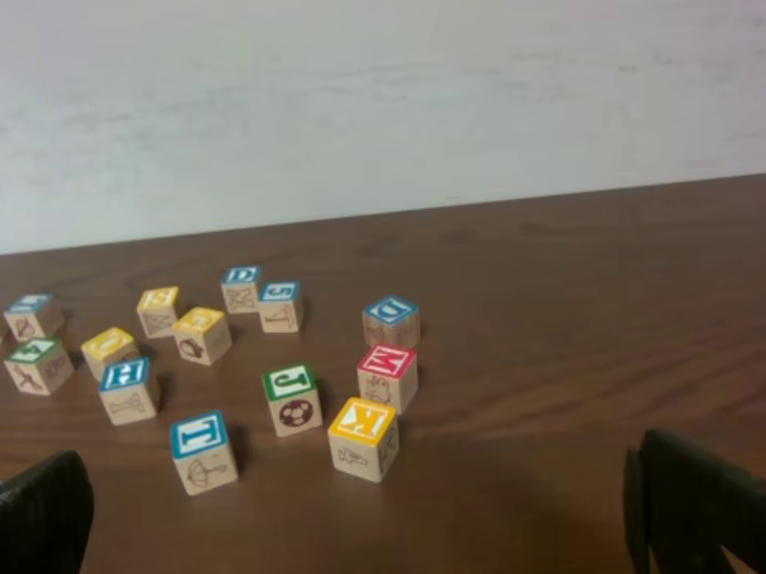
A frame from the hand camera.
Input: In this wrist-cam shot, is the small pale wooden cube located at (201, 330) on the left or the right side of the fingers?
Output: For the small pale wooden cube located at (201, 330), it's left.
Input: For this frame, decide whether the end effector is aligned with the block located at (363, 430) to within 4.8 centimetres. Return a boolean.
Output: False
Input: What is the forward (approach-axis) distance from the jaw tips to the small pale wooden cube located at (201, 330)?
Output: 10.9 inches ahead.
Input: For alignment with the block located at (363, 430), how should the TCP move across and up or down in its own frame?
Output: To line the gripper up with the block located at (363, 430) in its own frame, it should move 0.3 inches to the right and 4.6 inches down.
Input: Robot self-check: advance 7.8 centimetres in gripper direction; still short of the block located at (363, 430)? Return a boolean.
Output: True
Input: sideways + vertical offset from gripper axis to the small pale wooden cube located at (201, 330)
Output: To line the gripper up with the small pale wooden cube located at (201, 330) in its own frame, it should move 4.4 inches to the left and 4.6 inches down.
